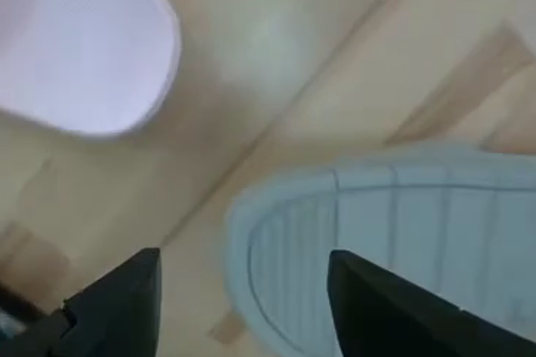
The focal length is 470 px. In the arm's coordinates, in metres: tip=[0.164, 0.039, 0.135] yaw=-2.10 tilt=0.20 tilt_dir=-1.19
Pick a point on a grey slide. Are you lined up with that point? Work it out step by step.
Grey slide: pixel (522, 233)
Spot straight below the gripper: (190, 170)
Error right in the picture ≈ 0.149 m
Error up in the picture ≈ -0.024 m
Picture right, in the arm's axes = (cos(yaw), sin(yaw)) = (cos(-2.10), sin(-2.10)) = (-0.505, -0.863)
Picture up, in the arm's axes = (-sin(yaw), cos(yaw)) = (0.863, -0.505)
Move = error right × picture right + error up × picture up = 0.149 × (-0.505, -0.863) + (-0.024) × (0.863, -0.505) = (-0.096, -0.116) m
Target = tip + move = (0.164, 0.039) + (-0.096, -0.116) = (0.068, -0.077) m
Length of the move = √((-0.096)² + (-0.116)²) = 0.151 m
Lined up (within 0.02 m)? 0.151 ≥ 0.02, so no
